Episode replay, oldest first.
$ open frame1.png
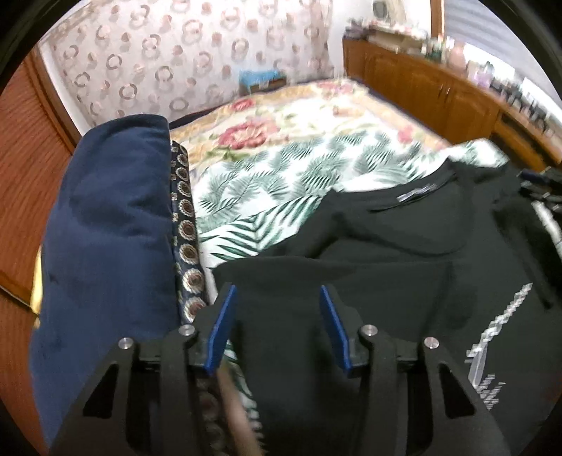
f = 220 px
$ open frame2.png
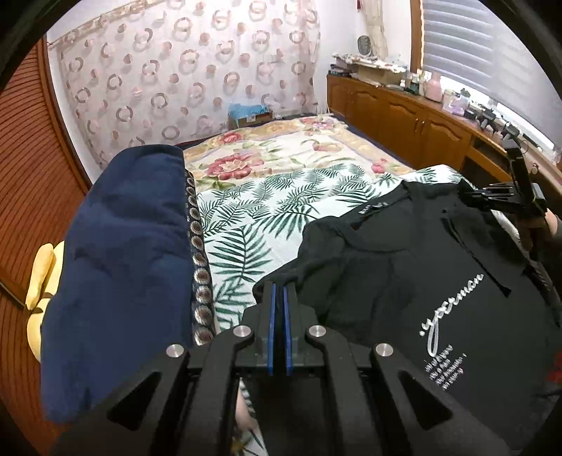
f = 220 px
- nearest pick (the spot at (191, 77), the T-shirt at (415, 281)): The T-shirt at (415, 281).
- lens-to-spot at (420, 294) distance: 0.197 m.
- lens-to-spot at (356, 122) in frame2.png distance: 1.665 m.
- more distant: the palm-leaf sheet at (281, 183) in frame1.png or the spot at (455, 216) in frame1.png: The palm-leaf sheet at (281, 183) in frame1.png.
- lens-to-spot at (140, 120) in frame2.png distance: 1.328 m.
